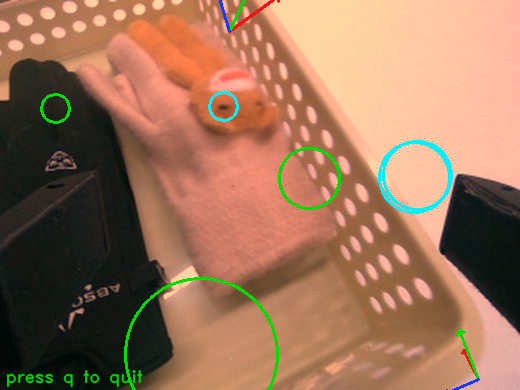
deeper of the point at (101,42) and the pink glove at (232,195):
the point at (101,42)
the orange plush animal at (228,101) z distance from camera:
182 mm
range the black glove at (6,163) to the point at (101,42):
128 mm
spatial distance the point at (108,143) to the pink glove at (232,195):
87 mm
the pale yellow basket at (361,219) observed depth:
171 mm
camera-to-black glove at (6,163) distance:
186 mm
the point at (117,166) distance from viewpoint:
206 mm
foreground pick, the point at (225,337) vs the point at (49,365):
the point at (49,365)
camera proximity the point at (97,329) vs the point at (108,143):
the point at (97,329)
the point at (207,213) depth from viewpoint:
180 mm
